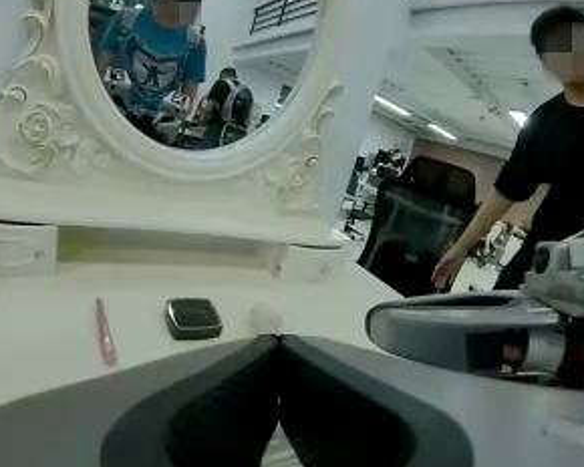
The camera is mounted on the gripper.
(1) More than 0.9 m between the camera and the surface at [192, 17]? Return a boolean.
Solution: False
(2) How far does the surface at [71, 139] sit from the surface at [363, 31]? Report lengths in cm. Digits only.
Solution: 66.4
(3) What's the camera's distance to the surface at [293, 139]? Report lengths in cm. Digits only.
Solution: 62.7
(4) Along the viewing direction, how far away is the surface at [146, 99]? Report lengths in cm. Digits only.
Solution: 46.2
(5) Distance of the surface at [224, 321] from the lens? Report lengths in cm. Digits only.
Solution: 42.9
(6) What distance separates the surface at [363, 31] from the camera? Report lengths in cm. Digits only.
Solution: 62.1
